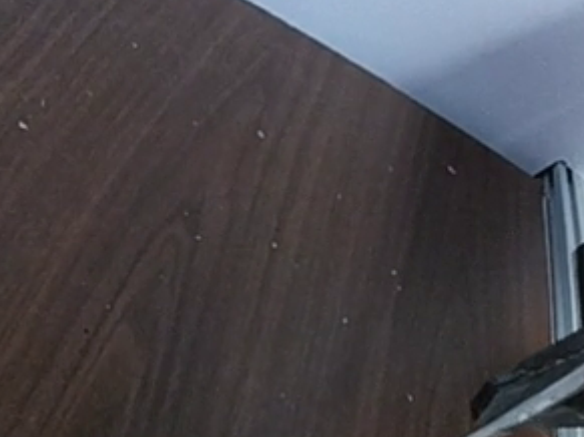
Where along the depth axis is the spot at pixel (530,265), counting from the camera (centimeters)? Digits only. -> 51.3
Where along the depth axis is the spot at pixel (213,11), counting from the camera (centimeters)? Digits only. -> 51.7
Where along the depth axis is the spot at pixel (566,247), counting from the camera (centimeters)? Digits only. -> 54.9
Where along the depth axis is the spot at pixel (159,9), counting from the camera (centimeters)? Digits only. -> 48.5
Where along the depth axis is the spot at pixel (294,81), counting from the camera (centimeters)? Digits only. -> 50.8
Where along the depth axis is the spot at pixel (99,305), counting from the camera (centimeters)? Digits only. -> 31.7
